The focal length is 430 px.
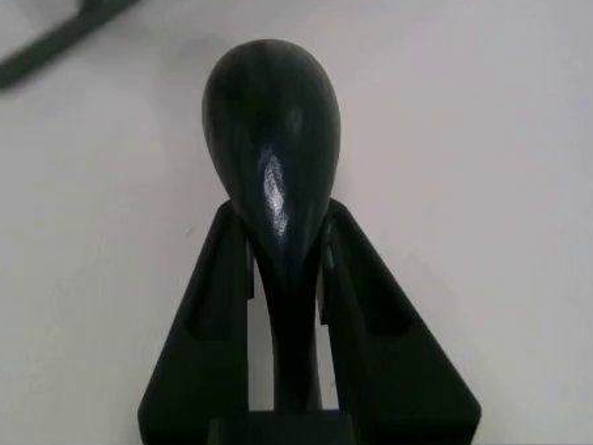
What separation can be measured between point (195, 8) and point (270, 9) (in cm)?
2.5

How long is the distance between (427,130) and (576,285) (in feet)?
0.239

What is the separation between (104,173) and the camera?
116 mm

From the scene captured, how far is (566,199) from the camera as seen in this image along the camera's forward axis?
0.160 metres

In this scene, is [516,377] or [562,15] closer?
[516,377]

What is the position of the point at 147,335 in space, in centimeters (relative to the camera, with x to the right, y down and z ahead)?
(-4.1, 3.1, 11.1)

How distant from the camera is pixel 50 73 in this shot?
0.385 ft

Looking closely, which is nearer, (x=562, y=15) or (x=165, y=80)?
(x=165, y=80)

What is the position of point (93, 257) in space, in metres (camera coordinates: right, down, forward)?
(-0.056, 0.010, 0.111)

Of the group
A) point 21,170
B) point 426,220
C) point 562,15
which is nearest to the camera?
point 21,170

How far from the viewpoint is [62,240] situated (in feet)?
0.362

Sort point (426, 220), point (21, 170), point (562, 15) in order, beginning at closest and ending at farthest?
point (21, 170)
point (426, 220)
point (562, 15)

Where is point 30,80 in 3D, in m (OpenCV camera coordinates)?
(-0.078, -0.042, 0.115)

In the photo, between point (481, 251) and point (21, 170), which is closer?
point (21, 170)

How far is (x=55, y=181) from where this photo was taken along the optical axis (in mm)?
112

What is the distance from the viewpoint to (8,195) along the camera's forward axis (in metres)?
0.109

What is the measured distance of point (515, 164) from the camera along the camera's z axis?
157mm

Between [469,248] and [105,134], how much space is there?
119mm

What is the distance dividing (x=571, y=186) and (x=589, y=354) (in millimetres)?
58

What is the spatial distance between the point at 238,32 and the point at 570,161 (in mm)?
128

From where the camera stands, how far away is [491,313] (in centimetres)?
14.2

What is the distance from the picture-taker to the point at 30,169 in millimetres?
111

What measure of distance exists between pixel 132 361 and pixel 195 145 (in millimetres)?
64
